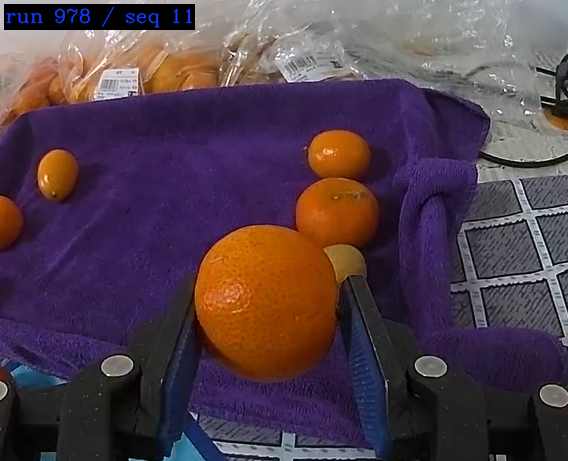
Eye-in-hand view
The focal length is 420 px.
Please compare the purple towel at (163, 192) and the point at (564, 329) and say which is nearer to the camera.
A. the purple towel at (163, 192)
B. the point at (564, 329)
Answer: B.
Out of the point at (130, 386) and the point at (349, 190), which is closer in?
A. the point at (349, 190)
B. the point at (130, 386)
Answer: B.
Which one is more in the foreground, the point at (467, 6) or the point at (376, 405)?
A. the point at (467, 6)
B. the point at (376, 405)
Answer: B.
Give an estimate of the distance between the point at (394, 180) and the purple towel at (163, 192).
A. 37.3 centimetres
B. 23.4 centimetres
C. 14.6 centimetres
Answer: C.
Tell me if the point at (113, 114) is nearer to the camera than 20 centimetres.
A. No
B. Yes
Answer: A.
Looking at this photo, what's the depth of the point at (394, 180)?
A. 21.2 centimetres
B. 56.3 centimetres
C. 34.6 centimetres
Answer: A.
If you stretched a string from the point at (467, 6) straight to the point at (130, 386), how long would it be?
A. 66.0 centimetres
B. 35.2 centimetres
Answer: B.
